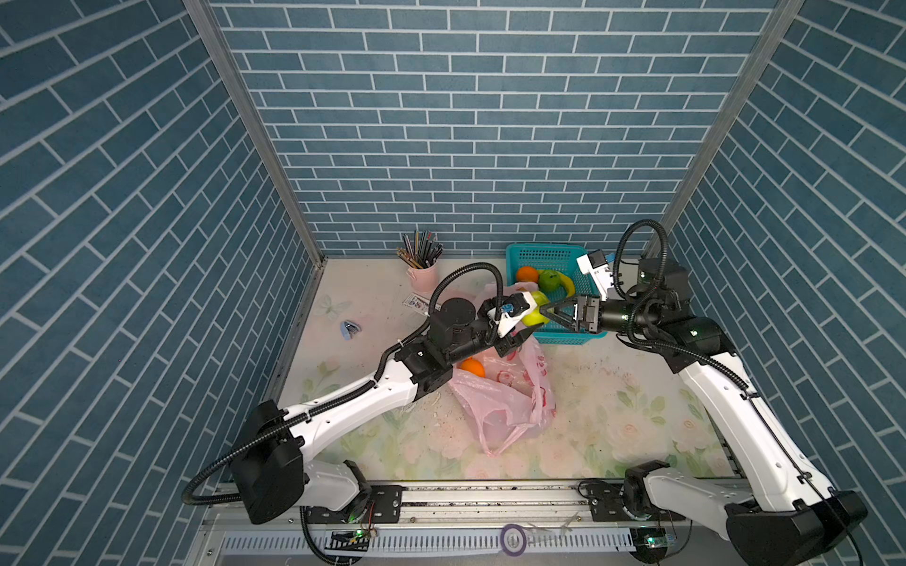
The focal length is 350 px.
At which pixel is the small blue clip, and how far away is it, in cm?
(348, 328), 102.2 cm
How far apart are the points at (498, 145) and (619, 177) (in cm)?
38.1
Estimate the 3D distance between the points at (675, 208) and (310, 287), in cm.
122.6
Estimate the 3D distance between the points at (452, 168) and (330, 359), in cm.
64.8
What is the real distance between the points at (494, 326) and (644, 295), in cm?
24.9
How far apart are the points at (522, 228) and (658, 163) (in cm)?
43.7
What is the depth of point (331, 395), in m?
0.48
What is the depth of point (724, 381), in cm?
45.3
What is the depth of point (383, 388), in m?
0.51
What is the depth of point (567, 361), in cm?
97.9
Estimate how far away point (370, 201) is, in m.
1.09
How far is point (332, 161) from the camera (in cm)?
99.0
